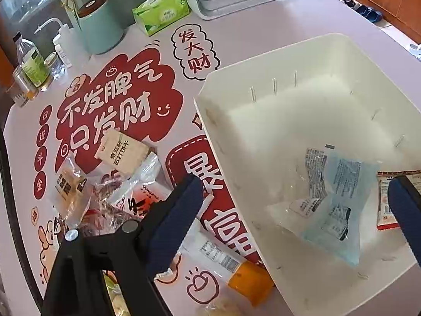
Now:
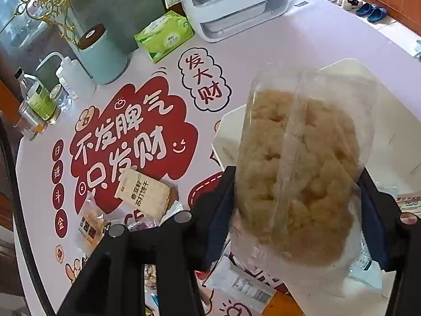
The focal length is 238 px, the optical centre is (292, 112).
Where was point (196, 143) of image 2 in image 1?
[180, 108]
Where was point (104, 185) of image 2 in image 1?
[86, 146]
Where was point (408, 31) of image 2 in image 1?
[402, 34]
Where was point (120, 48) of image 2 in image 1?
[118, 22]
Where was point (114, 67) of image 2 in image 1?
[110, 38]
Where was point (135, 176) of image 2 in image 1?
[117, 136]
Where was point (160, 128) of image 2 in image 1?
[147, 94]
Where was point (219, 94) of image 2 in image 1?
[207, 65]
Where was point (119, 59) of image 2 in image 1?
[115, 32]
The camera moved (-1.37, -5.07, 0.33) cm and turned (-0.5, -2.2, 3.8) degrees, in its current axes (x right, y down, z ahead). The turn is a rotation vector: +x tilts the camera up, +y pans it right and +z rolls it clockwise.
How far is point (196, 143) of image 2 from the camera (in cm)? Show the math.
Same point in image 1: (180, 108)
Lens distortion: too large to triangulate
Depth by eye: about 37.7 cm
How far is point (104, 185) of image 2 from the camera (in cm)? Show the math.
Same point in image 1: (86, 146)
Lens distortion: too large to triangulate
Depth by eye: about 32.6 cm
